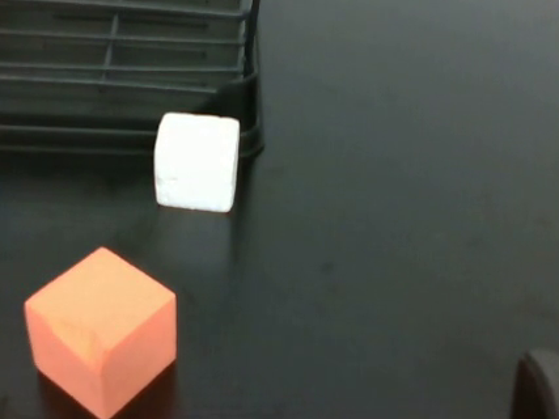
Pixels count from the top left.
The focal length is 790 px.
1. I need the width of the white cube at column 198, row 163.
Best guess: 4.0 cm.
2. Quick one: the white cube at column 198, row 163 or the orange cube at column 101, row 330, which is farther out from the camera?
The farther one is the white cube.
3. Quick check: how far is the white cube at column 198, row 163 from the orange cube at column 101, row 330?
I'd say 12.4 cm.
